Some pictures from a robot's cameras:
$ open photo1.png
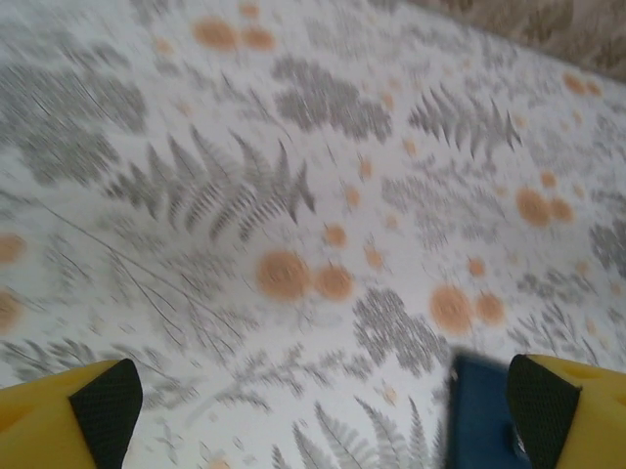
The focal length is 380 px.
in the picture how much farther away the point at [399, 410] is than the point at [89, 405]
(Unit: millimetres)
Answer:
The gap is 198 mm.
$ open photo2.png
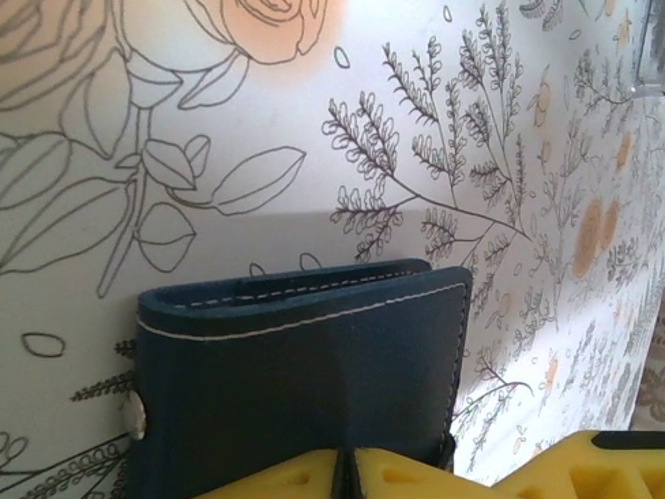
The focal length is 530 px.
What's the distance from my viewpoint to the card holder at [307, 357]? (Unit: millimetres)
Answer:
I'd estimate 81 mm.
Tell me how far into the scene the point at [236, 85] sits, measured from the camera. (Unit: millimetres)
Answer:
79 mm or so.
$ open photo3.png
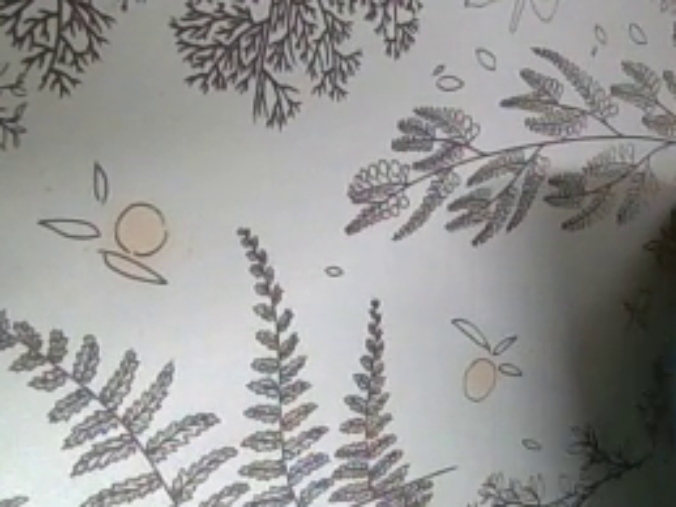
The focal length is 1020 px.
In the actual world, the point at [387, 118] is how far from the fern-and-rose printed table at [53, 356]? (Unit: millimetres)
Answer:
Approximately 64 mm.
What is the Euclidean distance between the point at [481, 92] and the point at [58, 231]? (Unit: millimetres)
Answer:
My estimate is 80 mm.
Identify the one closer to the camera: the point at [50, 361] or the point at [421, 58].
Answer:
The point at [50, 361], by the look of it.
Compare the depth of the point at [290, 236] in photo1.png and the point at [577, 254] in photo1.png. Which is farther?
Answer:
The point at [577, 254] in photo1.png is more distant.
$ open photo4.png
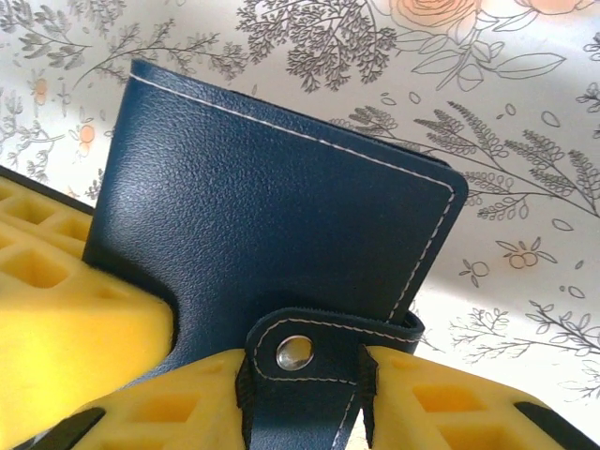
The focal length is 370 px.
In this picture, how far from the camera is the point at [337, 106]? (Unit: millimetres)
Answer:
Maybe 159 mm.
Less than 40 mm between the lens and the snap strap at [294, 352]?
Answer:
No
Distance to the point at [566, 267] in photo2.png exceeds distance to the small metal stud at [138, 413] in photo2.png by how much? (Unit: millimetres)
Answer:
It's 162 mm deeper.
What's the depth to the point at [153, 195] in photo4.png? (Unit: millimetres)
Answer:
The point at [153, 195] in photo4.png sits about 78 mm away.
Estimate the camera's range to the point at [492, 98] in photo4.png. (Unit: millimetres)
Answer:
It's 133 mm away.
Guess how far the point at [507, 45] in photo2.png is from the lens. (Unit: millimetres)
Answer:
The depth is 145 mm.
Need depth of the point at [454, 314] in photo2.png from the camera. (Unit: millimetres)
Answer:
Somewhere near 111 mm.
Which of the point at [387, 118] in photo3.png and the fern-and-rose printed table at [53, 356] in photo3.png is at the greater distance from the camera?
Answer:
It's the point at [387, 118] in photo3.png.
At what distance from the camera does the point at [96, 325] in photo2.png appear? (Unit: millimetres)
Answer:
Depth: 69 mm.
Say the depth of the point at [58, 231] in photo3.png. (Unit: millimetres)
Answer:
The depth is 135 mm.
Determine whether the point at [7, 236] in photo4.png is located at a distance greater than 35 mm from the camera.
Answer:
Yes
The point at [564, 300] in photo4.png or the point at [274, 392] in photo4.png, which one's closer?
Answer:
That's the point at [274, 392] in photo4.png.
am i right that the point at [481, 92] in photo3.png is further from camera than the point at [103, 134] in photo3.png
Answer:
Yes
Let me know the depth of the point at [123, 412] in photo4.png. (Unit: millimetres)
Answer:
It's 61 mm away.
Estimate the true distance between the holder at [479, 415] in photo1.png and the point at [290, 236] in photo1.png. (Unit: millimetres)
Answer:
It's about 194 mm.
